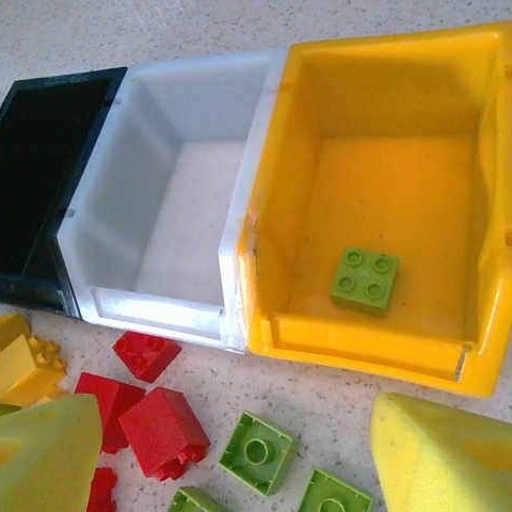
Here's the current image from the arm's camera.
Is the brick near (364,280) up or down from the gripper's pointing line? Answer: down
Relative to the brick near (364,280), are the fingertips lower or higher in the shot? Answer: lower
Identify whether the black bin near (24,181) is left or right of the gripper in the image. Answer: left
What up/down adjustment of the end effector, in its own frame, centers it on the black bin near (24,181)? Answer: down by 2.6 centimeters
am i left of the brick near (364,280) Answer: yes
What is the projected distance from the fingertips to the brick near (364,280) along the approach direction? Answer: about 13.9 centimeters
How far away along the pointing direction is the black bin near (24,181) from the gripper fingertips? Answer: about 28.3 centimeters
